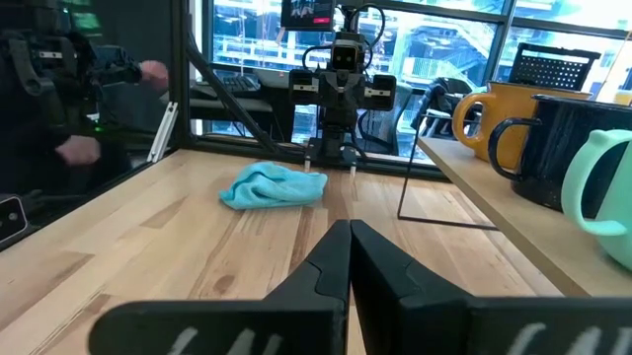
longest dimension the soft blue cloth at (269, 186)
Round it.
around 0.17 m
